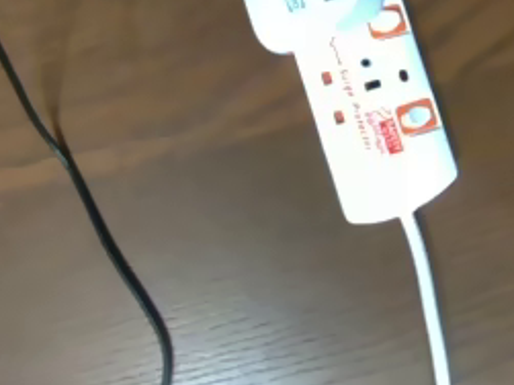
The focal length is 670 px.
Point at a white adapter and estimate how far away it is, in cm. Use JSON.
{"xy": [330, 19], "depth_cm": 33.4}
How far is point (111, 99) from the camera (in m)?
0.406
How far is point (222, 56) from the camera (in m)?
0.397
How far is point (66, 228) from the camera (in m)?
0.408
